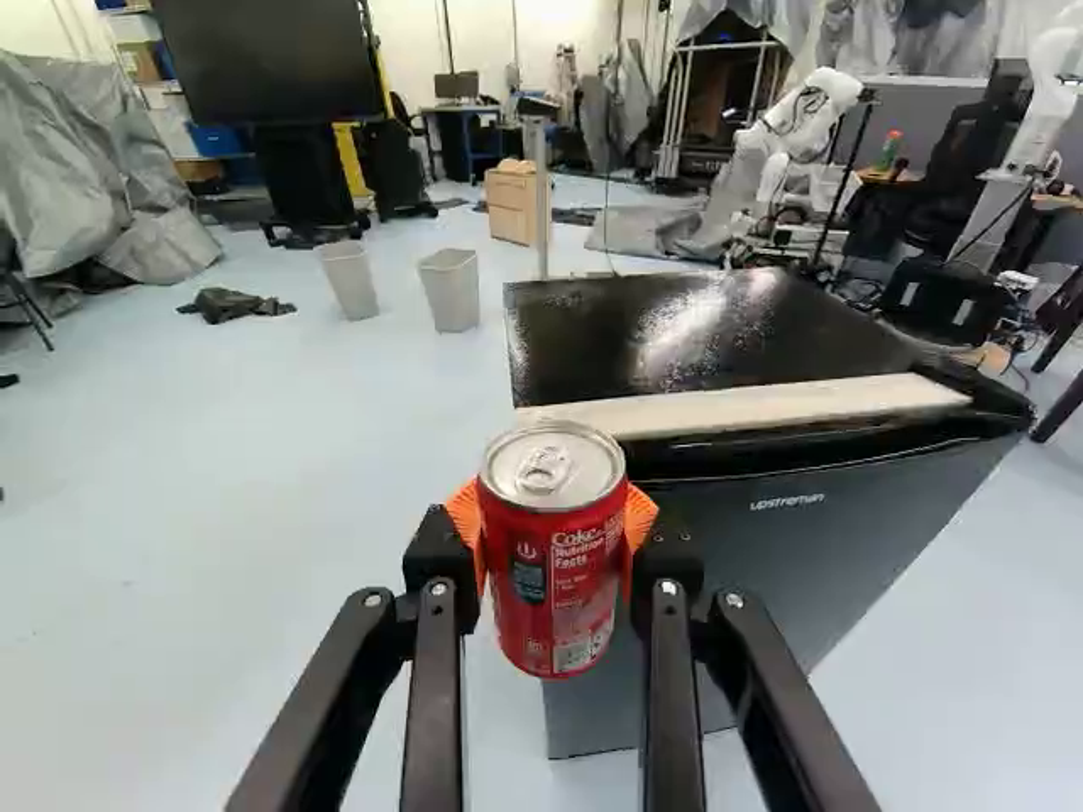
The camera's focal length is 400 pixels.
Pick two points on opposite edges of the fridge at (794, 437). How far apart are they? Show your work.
Actual size ≈ 53.4 cm
Endpoints: (610, 278), (922, 548)
Size in the image = √((922 − 610)² + (548 − 278)²) = 413 px
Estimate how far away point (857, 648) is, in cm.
93.8
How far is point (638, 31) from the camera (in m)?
6.769
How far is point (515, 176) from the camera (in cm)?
312.5
